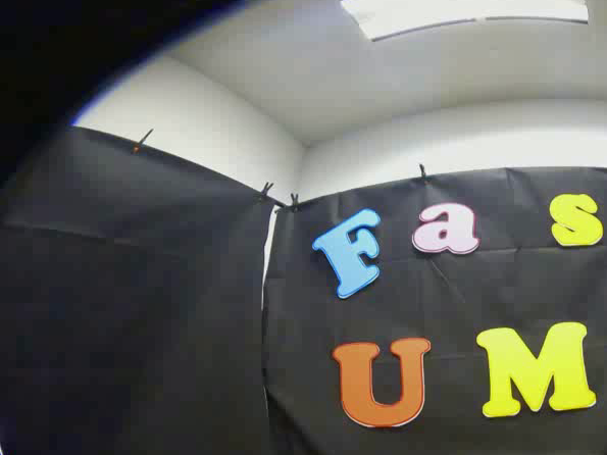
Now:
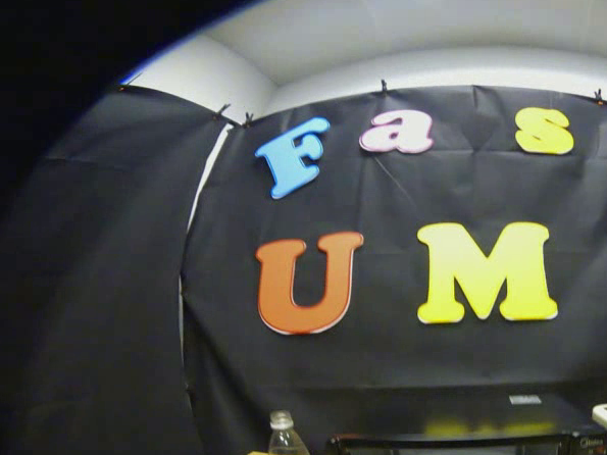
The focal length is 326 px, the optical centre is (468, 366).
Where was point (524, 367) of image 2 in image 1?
[572, 447]
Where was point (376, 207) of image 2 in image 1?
[438, 312]
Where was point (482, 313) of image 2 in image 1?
[534, 407]
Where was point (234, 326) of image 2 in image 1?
[319, 418]
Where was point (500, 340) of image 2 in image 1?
[550, 425]
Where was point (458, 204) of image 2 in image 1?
[508, 307]
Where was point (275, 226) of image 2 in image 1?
[347, 327]
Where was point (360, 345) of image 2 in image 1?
[436, 435]
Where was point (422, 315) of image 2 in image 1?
[486, 411]
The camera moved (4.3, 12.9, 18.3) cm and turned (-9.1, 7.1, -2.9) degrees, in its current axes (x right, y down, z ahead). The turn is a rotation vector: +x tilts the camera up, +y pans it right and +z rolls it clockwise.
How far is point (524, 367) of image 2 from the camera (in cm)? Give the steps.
In image 1: (572, 447)
Lens distortion: too large to triangulate
Depth ≈ 75.2 cm
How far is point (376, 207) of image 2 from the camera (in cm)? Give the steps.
In image 1: (438, 312)
Lens distortion: too large to triangulate
Depth ≈ 74.7 cm
